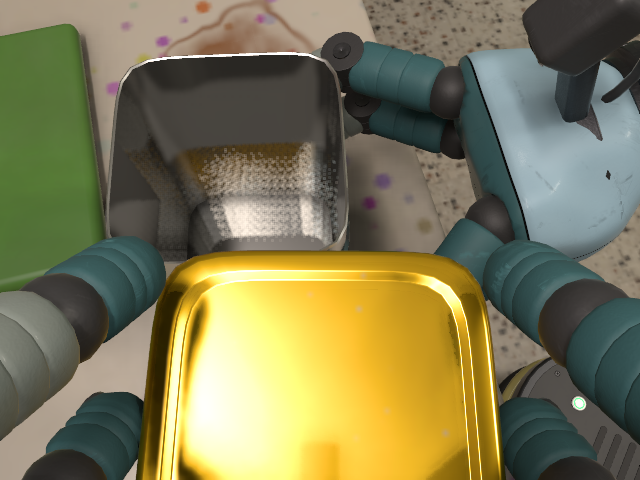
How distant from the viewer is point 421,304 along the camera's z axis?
13.4 cm

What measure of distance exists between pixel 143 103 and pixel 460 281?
0.443 feet

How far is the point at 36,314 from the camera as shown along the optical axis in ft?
0.284

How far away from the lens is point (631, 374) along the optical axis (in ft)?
0.263

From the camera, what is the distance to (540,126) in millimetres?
193

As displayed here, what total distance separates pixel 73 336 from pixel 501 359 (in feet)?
3.703

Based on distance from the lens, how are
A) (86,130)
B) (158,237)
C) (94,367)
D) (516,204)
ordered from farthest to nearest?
1. (86,130)
2. (94,367)
3. (158,237)
4. (516,204)

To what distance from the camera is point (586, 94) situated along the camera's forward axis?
0.176 meters

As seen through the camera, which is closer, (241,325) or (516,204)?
(241,325)

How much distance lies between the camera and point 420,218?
30.0 centimetres

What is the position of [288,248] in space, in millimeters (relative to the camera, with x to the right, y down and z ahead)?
(-15, 4, 291)

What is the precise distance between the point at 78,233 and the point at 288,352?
7.40 inches

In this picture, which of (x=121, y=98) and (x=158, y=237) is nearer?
(x=121, y=98)

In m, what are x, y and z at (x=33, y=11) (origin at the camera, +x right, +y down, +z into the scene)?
(-0.168, -0.134, 0.346)

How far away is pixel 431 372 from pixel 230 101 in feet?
0.448

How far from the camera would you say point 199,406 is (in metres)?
0.126

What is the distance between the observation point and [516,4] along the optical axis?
1433 mm

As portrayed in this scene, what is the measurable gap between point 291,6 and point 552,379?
0.727 m

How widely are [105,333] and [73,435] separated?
3.1cm

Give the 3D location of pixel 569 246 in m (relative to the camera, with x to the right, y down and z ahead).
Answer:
(0.083, 0.002, 0.197)

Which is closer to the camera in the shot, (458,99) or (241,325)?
(241,325)

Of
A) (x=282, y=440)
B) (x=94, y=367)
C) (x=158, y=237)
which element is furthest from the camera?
(x=94, y=367)

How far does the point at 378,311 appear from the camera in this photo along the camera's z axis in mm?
134
